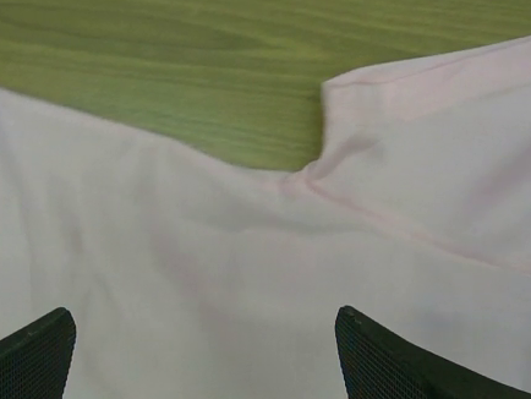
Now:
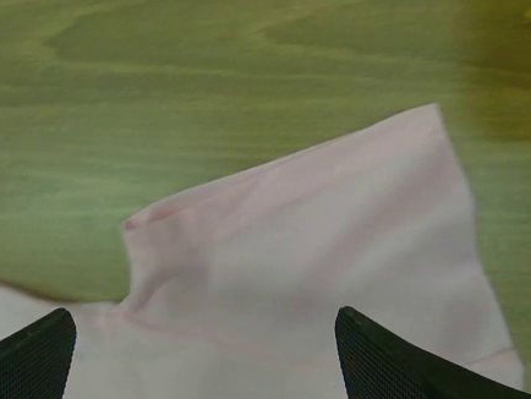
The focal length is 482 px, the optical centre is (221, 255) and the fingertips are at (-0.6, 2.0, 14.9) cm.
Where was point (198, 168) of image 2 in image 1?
[402, 41]
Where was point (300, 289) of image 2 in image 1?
[495, 180]
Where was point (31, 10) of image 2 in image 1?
out of view
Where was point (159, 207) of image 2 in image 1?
[362, 74]
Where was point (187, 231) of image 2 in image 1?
[388, 103]
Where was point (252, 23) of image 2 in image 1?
out of view
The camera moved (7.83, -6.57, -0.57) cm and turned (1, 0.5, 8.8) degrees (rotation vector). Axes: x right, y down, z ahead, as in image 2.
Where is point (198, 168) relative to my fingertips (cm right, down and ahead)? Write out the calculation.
In image 1: (402, 41)
Lens distortion: small
Corrected for the turn = (402, 41) rotated by (-1, -0.5, -8.8) degrees = (362, 27)
Disparity in x = 362 − 198 = 164 px
Pixels from centre = 362 − 221 = 141 px
Depth = (focal length × move right − pixels from centre × move ahead) / disparity = (482 × 7.83 − 141 × (-0.57)) / 164 = (3774.06 − (-80.37)) / 164 = 3854.43 / 164 = 23.5 cm
Right of the camera = (x − centre x) × depth / focal length = (198 − 221) × 23.5 / 482 = -1.1 cm
Down from the camera = (y − centre y) × depth / focal length = (168 − 255) × 23.5 / 482 = -4.2 cm
Offset = (right, down, depth) − fingertips = (-1.1, -4.2, 23.5) − (-0.6, 2.0, 14.9) = (-0.5, -6.2, 8.6) cm
Between the fingers? no
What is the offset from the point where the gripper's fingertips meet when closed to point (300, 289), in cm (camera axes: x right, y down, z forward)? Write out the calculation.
In image 1: (495, 180)
Lens distortion: small
Corrected for the turn = (495, 180) rotated by (-1, -0.5, -8.8) degrees = (475, 149)
Disparity in x = 475 − 300 = 175 px
Pixels from centre = 475 − 221 = 254 px
Depth = (focal length × move right − pixels from centre × move ahead) / disparity = (482 × 7.83 − 254 × (-0.57)) / 175 = (3774.06 − (-144.78)) / 175 = 3918.84 / 175 = 22.4 cm
Right of the camera = (x − centre x) × depth / focal length = (300 − 221) × 22.4 / 482 = 3.7 cm
Down from the camera = (y − centre y) × depth / focal length = (289 − 255) × 22.4 / 482 = 1.6 cm
Offset = (right, down, depth) − fingertips = (3.7, 1.6, 22.4) − (-0.6, 2.0, 14.9) = (4.3, -0.4, 7.5) cm
Between the fingers? no
